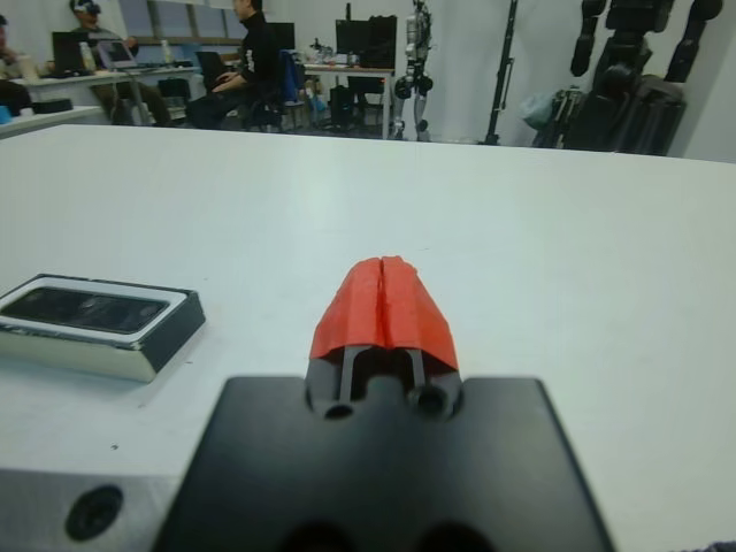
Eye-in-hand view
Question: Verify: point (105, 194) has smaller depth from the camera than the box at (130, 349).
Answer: no

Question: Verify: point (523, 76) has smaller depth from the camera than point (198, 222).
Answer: no

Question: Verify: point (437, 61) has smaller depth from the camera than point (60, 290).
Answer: no

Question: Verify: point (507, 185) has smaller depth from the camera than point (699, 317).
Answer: no

